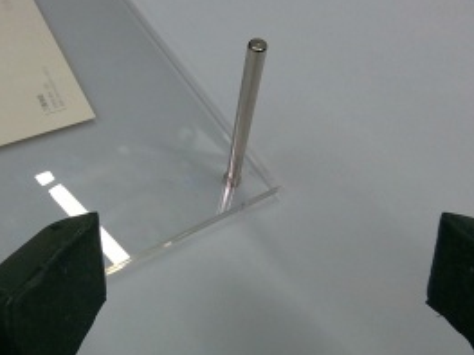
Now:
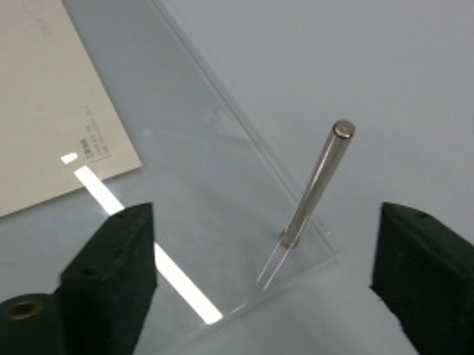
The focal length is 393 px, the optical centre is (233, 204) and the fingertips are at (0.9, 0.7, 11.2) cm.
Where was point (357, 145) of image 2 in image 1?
[298, 104]
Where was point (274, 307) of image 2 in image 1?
[218, 238]
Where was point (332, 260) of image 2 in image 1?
[271, 198]
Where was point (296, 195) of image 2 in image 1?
[231, 133]
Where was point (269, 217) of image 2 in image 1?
[213, 162]
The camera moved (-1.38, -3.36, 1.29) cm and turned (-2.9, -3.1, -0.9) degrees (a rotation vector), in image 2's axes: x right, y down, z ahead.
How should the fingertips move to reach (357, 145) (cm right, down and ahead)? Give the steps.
In image 1: (298, 104)
Lens distortion: small
Corrected for the turn = (298, 104) rotated by (2.9, 3.1, 0.9) degrees = (323, 83)
Shift in y = 83 - 145 = -62 px
Pixels from centre = 83 - 204 = -121 px
Depth = (focal length * move down - pixels from centre * move ahead) / shift = (393 * (-3.36) - (-121) * 1.29) / (-62) = (-1320.48 - (-156.09)) / (-62) = -1164.39 / (-62) = 18.8 cm
Right of the camera = (x - centre x) * depth / focal length = (357 - 233) * 18.8 / 393 = 5.9 cm
Down from the camera = (y - centre y) * depth / focal length = (145 - 204) * 18.8 / 393 = -2.8 cm
Offset = (right, down, depth) - fingertips = (5.9, -2.8, 18.8) - (0.9, 0.7, 11.2) = (5.0, -3.5, 7.6) cm
Would the fingertips close on that exact spot? no
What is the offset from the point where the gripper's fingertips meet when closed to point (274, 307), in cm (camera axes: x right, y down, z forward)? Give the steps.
In image 1: (218, 238)
Lens distortion: small
Corrected for the turn = (218, 238) rotated by (2.9, 3.1, 0.9) degrees = (239, 218)
Shift in y = 218 - 307 = -89 px
Pixels from centre = 218 - 204 = 14 px
Depth = (focal length * move down - pixels from centre * move ahead) / shift = (393 * (-3.36) - 14 * 1.29) / (-89) = (-1320.48 - 18.06) / (-89) = -1338.54 / (-89) = 15.0 cm
Right of the camera = (x - centre x) * depth / focal length = (274 - 233) * 15.0 / 393 = 1.6 cm
Down from the camera = (y - centre y) * depth / focal length = (307 - 204) * 15.0 / 393 = 3.9 cm
Offset = (right, down, depth) - fingertips = (1.6, 3.9, 15.0) - (0.9, 0.7, 11.2) = (0.7, 3.2, 3.8) cm
Would the fingertips close on that exact spot? no
